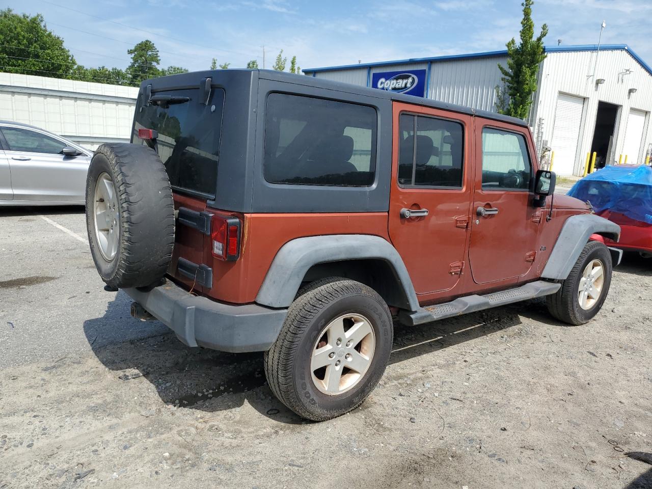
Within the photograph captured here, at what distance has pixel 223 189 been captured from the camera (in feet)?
8.80

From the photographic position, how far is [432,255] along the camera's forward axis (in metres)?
3.60

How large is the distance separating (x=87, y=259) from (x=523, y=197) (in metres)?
5.22

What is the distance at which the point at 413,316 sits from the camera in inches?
136

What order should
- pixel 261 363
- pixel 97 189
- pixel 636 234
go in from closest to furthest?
pixel 97 189 < pixel 261 363 < pixel 636 234

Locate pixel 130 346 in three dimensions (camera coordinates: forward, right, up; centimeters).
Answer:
(396, -157, -82)

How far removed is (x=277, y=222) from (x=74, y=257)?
4693 mm

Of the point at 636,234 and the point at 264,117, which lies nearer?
the point at 264,117

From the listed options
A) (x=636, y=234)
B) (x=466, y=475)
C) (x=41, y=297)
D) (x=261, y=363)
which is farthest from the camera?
(x=636, y=234)

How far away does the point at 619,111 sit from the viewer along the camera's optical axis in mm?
25703

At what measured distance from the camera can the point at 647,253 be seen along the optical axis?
730 cm

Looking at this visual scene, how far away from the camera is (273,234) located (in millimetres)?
2742

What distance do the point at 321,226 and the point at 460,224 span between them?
52.3 inches

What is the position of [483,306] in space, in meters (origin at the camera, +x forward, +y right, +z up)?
(3.93, 1.26, -0.49)

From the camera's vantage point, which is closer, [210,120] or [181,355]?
[210,120]

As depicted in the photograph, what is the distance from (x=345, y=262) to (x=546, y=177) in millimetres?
2226

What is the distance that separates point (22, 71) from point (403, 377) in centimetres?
6321

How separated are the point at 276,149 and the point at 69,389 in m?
2.14

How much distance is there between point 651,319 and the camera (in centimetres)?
545

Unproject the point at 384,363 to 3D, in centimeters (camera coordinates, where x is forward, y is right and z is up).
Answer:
(326, 39, -79)

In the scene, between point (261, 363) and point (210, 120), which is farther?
point (261, 363)

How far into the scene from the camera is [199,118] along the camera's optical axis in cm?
295

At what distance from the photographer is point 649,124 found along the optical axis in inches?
1110
